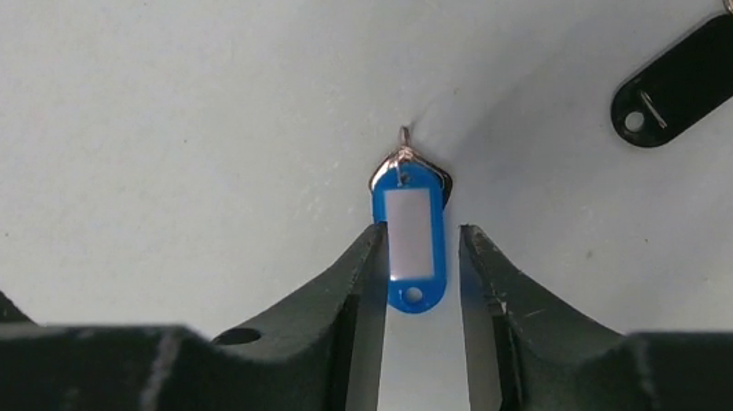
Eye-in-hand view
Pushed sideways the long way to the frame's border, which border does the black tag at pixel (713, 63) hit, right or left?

left

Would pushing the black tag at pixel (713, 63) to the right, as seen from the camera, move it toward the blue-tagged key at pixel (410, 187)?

no

